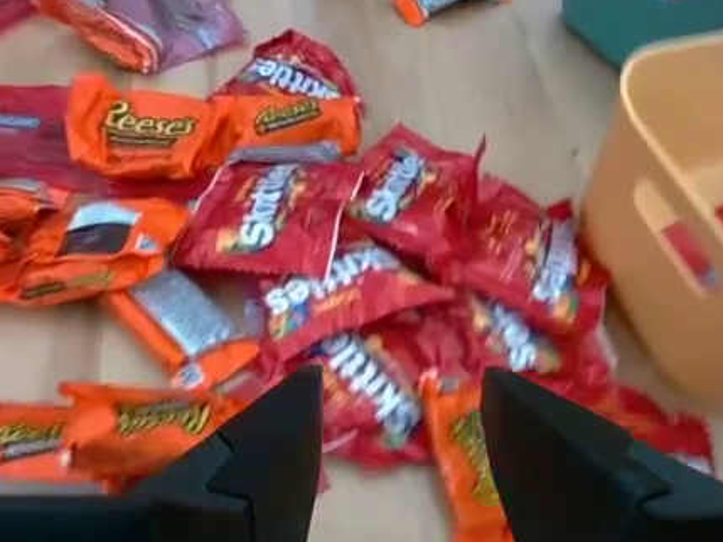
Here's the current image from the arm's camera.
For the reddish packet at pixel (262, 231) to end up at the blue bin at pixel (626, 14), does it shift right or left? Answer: right
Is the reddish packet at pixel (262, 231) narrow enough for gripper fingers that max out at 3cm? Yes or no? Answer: no
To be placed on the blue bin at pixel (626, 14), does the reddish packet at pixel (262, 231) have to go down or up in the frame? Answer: up
